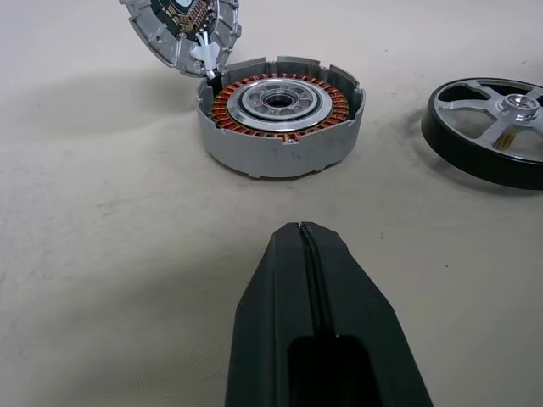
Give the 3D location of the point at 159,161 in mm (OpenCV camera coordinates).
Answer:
(-62, -24, 184)

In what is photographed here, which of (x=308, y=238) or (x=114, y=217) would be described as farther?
(x=114, y=217)

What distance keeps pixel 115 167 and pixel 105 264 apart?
6.5 centimetres

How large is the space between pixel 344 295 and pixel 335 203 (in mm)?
97

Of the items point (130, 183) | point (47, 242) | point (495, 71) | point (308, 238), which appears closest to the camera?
point (308, 238)

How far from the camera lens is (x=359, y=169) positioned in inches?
6.96

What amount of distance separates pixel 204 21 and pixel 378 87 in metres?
0.126

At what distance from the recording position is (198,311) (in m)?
0.122

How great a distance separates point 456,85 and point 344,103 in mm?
65

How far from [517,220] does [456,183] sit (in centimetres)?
3.2

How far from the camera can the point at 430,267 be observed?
13.3cm

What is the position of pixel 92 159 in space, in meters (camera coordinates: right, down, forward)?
(-0.101, -0.025, 0.186)

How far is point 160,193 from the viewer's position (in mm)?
166

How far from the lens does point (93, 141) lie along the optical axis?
0.200 meters

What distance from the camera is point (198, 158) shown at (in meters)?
0.187

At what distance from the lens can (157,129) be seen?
0.207 meters

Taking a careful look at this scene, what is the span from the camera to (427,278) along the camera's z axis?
0.425 feet

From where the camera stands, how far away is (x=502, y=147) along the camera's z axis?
0.170 metres

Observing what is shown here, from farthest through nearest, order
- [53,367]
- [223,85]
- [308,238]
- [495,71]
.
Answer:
[495,71] → [223,85] → [53,367] → [308,238]

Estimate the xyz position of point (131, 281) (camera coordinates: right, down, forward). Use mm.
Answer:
(-56, 31, 132)

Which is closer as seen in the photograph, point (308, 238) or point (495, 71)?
point (308, 238)

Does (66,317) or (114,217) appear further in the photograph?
(114,217)

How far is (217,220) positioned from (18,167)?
0.407 feet
